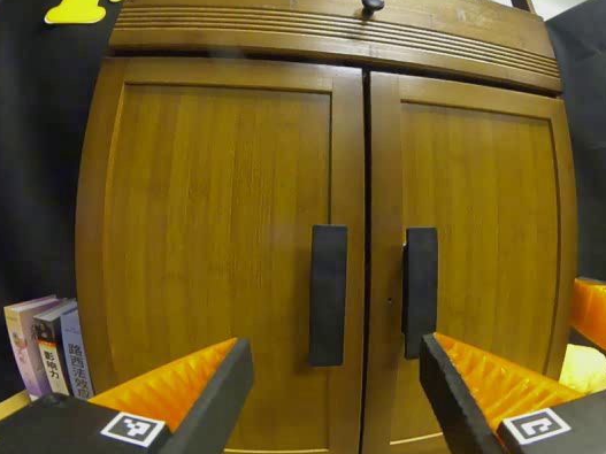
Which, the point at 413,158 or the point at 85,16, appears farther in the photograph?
the point at 85,16

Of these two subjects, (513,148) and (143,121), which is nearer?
(143,121)

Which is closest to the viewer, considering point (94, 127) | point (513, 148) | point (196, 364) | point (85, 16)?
point (196, 364)

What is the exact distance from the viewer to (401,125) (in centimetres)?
35.5

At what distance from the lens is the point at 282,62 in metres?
0.340

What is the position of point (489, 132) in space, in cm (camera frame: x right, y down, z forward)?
(21.3, -11.6, 36.7)

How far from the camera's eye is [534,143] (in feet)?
1.227

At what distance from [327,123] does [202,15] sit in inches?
7.64

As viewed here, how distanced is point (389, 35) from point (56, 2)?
94.1 cm

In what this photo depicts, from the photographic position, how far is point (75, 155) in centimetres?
71.6

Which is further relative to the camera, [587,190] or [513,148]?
[587,190]

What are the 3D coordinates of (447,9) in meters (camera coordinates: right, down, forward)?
(0.183, -0.306, 0.361)

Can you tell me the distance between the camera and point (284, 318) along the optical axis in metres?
0.347

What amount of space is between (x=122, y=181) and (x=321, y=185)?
0.193 meters

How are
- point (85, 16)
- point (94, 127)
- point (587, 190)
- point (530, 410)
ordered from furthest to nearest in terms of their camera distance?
point (587, 190) → point (85, 16) → point (94, 127) → point (530, 410)

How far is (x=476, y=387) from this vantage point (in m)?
0.105

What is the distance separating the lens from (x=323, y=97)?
1.142 ft

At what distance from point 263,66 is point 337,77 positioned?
0.256 ft

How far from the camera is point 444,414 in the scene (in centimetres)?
10.9

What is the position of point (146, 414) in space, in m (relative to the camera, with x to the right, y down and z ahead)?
(-0.049, 0.069, 0.095)

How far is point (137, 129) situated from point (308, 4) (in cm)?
24.4

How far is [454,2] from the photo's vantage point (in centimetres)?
36.3

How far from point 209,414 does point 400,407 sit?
12.88 inches
